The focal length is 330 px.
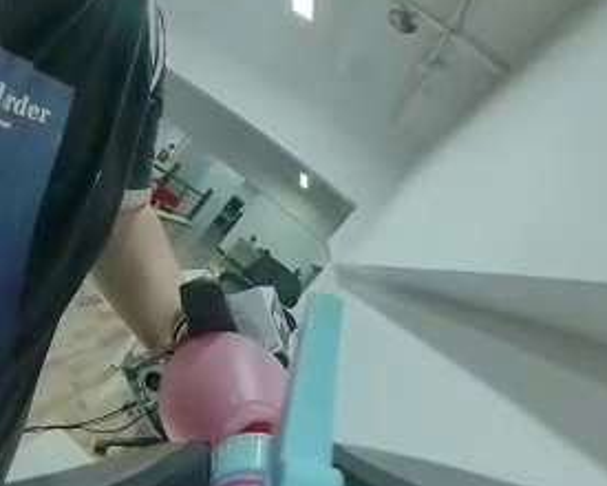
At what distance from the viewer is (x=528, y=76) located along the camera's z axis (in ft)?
4.098

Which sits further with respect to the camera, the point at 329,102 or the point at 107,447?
the point at 329,102

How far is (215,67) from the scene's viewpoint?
11.227 ft

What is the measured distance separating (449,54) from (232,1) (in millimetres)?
2528

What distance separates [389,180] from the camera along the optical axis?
10.534ft

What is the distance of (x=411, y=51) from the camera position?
2.399 m

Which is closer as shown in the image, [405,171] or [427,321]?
[427,321]

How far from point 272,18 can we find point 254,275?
3.115 metres

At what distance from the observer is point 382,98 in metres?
3.197

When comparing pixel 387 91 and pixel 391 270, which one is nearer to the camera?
pixel 391 270

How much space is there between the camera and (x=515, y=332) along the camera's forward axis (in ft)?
1.955

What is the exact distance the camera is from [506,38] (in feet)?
5.359

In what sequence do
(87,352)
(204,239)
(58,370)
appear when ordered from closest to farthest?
(58,370), (87,352), (204,239)

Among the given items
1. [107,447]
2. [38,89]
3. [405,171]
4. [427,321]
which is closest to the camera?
[38,89]

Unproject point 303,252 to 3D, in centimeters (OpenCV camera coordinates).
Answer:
(0.4, 13.8, 472.2)

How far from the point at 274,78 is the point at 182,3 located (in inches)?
60.93

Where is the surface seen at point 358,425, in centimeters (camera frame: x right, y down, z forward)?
(16.3, 49.5, 83.4)

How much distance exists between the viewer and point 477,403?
1.779ft

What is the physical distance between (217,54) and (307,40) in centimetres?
102.7

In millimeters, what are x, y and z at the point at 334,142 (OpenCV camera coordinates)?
(310, -984, 3262)

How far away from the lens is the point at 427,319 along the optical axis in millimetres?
995

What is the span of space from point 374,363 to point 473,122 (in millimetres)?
1439

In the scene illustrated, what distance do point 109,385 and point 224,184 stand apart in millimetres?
3462
